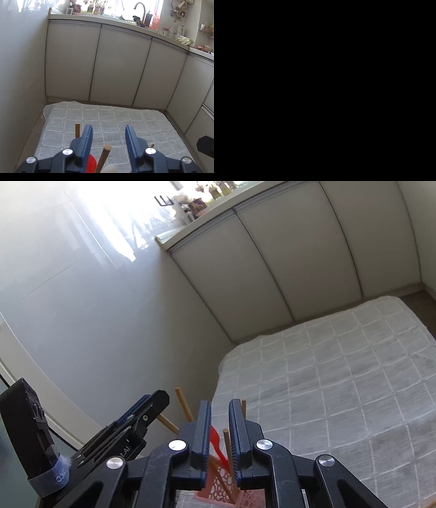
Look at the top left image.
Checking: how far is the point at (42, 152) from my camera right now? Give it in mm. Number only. 295
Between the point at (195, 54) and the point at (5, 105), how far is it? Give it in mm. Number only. 1287
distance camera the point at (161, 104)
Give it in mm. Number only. 1116
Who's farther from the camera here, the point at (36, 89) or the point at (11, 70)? point at (36, 89)
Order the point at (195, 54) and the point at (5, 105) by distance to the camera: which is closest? point at (5, 105)
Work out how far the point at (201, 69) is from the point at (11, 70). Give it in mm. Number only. 1185
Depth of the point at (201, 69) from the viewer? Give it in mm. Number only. 744
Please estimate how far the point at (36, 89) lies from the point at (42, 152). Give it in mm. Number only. 577
